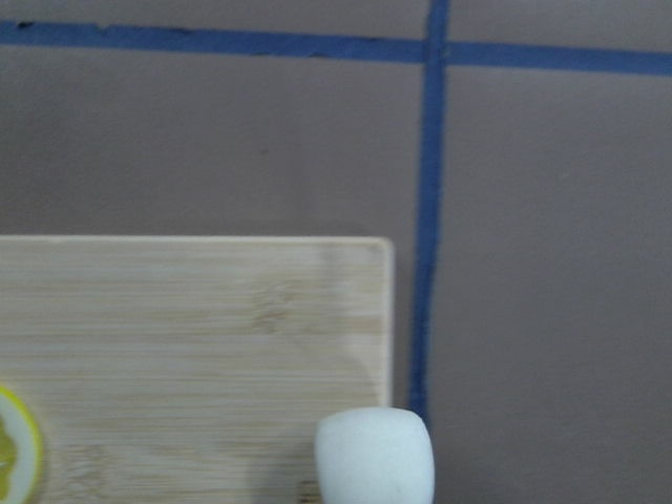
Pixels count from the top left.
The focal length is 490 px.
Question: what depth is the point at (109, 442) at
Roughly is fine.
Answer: 174 mm

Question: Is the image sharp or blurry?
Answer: Blurry

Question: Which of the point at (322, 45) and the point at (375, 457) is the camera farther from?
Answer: the point at (322, 45)

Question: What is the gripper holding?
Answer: Nothing visible

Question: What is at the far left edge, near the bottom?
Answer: It is part of a round slice with a yellow rim that looks like lemon.

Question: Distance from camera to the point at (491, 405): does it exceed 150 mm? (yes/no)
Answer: yes

